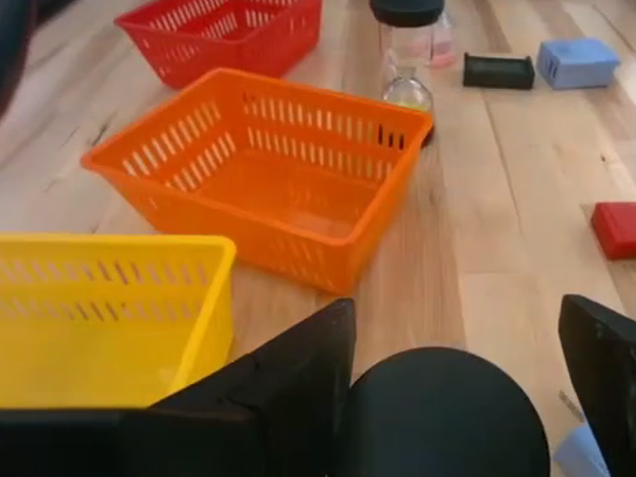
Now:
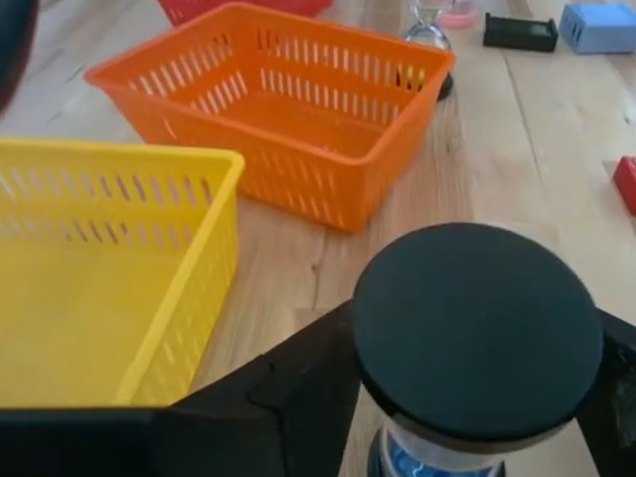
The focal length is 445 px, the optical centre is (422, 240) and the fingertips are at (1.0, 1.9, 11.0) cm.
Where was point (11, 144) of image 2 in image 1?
[11, 239]
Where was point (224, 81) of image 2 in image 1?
[214, 143]
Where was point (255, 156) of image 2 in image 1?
[246, 233]
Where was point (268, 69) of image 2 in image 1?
[255, 128]
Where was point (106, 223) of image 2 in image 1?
[106, 303]
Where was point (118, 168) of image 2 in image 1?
[115, 256]
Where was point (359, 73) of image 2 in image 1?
[342, 132]
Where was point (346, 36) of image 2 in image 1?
[329, 99]
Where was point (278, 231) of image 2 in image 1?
[271, 295]
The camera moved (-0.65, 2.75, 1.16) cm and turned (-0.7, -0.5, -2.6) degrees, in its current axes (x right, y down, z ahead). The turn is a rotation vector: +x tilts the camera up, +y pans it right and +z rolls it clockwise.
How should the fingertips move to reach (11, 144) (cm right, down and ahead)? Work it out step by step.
Match in image 1: (11, 239)
Lens distortion: small
With the camera's turn undone = (11, 239) rotated by (0.7, 0.5, 2.6) degrees = (19, 215)
Disparity in y = 215 - 144 = 71 px
Pixels from centre = 215 - 240 = -25 px
Depth = (focal length * move down - pixels from centre * move ahead) / disparity = (445 * 2.75 - (-25) * 1.16) / 71 = (1223.75 - (-29)) / 71 = 1252.75 / 71 = 17.6 cm
Right of the camera ~ -16.5 cm
Down from the camera ~ -3.9 cm
Offset = (right, down, depth) - fingertips = (-16.5, -3.9, 17.6) - (1.0, 1.9, 11.0) = (-17.5, -5.8, 6.6) cm
Between the fingers? no
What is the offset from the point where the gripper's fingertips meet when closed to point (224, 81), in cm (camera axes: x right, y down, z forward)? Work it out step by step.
Match in image 1: (214, 143)
Lens distortion: small
With the camera's turn undone = (214, 143) rotated by (0.7, 0.5, 2.6) degrees = (223, 128)
Disparity in y = 128 - 81 = 47 px
Pixels from centre = 128 - 240 = -112 px
Depth = (focal length * move down - pixels from centre * move ahead) / disparity = (445 * 2.75 - (-112) * 1.16) / 47 = (1223.75 - (-129.92)) / 47 = 1353.67 / 47 = 28.8 cm
Right of the camera ~ -12.9 cm
Down from the camera ~ -10.4 cm
Offset = (right, down, depth) - fingertips = (-12.9, -10.4, 28.8) - (1.0, 1.9, 11.0) = (-13.9, -12.3, 17.8) cm
Between the fingers? no
